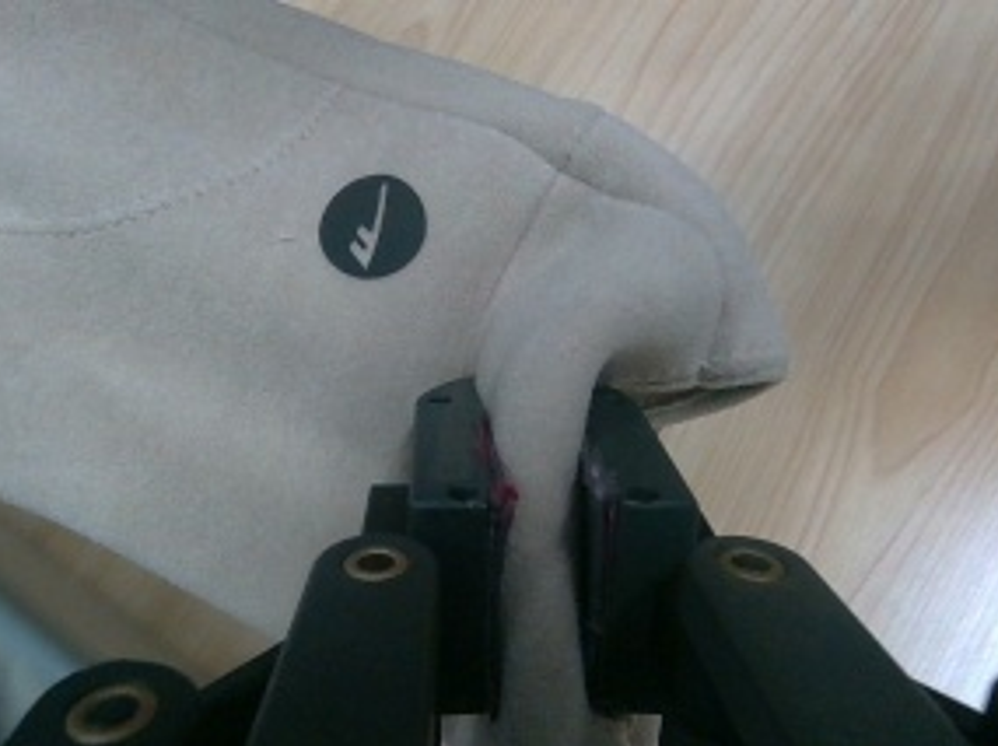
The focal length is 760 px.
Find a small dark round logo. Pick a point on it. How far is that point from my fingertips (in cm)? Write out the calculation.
Where the fingertips would meet: pixel (513, 471), depth ≈ 11.4 cm
Small dark round logo: pixel (372, 225), depth ≈ 14.5 cm
Ahead = object depth - fingertip depth = 14.5 - 11.4 = 3.1 cm
Right of the fingertips ≈ -2.4 cm
Down from the fingertips ≈ -4.5 cm
Total distance = sqrt(ahead^2 + right^2 + down^2) = sqrt(3.1^2 + (-2.4)^2 + (-4.5)^2) = 6.0 cm
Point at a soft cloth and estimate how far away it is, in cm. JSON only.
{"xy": [134, 232], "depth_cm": 15.0}
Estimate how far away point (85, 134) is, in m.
0.16
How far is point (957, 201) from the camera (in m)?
0.22
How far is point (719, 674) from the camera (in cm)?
6.1
